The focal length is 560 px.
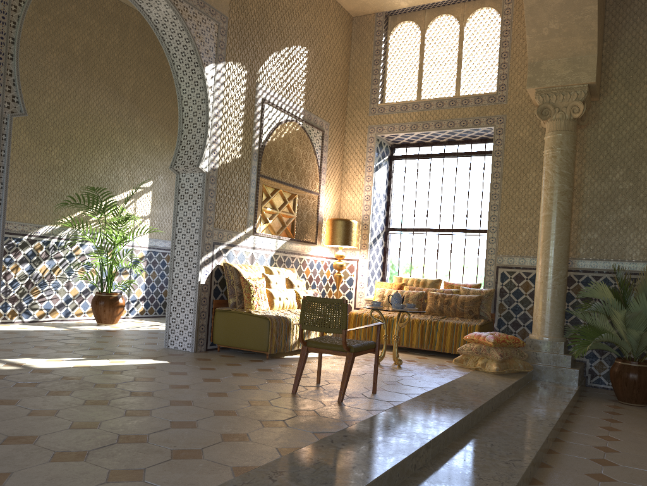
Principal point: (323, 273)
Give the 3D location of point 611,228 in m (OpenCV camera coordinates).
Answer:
(5.68, -0.90, 11.02)

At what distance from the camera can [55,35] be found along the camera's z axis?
493 inches

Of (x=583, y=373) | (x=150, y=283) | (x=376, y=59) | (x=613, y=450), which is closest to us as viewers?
(x=613, y=450)

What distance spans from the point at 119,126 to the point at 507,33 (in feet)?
31.2

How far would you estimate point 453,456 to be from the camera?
17.7 ft

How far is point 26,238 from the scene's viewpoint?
40.0 feet

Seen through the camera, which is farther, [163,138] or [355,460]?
[163,138]

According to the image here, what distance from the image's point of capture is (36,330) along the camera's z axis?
11.2 meters

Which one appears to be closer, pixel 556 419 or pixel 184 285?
pixel 556 419

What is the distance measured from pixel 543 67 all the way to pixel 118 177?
1018cm

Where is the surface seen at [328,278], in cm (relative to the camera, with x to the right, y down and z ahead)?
(13, 9, 1369)

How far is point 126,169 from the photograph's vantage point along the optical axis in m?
14.4

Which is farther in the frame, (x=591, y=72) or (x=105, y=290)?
(x=105, y=290)

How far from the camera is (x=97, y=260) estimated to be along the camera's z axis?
43.2 feet

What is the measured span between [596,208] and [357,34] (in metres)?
7.12

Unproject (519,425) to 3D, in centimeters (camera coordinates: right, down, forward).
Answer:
(239, 184, 680)

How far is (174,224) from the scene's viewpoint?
9.90 meters

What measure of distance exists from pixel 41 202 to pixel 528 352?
10785mm

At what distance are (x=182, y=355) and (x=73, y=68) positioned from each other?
7.97 metres

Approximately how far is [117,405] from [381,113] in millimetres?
10017

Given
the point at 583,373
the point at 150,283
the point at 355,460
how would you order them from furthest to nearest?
1. the point at 150,283
2. the point at 583,373
3. the point at 355,460

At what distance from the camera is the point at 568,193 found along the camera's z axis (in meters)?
10.7

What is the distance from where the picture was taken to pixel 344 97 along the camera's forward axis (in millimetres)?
13880
